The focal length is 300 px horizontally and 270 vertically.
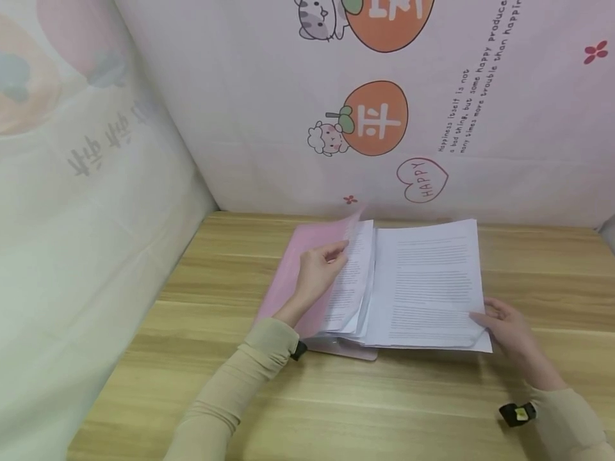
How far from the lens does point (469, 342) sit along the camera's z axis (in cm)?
45.3

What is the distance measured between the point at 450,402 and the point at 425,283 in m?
0.22

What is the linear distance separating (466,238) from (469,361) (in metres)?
0.25

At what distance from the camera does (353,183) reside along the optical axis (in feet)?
2.29

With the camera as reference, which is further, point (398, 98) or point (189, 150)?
point (189, 150)

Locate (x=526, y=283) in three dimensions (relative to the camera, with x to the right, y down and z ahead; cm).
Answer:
(45.4, 12.2, 59.2)

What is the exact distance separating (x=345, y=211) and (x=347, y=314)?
13.03 inches

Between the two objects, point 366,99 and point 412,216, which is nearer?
point 366,99

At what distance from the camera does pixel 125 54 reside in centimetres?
55.2

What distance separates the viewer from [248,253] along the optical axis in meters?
0.74

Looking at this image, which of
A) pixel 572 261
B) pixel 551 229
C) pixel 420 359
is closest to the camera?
pixel 420 359

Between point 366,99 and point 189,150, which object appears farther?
point 189,150

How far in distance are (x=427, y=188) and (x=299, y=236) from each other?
1.052ft

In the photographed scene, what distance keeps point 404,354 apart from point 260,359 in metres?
0.26

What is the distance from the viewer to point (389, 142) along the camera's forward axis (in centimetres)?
59.7

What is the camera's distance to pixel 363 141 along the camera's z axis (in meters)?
0.60

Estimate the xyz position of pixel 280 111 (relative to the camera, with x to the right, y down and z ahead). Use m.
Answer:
(-0.052, -0.255, 0.595)

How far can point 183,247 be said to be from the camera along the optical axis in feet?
2.55

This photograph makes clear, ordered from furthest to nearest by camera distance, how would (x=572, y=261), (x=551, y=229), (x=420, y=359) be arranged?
1. (x=551, y=229)
2. (x=572, y=261)
3. (x=420, y=359)

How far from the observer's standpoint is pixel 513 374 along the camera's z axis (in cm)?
48.4

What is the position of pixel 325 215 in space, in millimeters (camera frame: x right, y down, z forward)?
(48, -45, 806)

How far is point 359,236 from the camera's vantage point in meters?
0.67

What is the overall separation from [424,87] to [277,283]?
19.88 inches
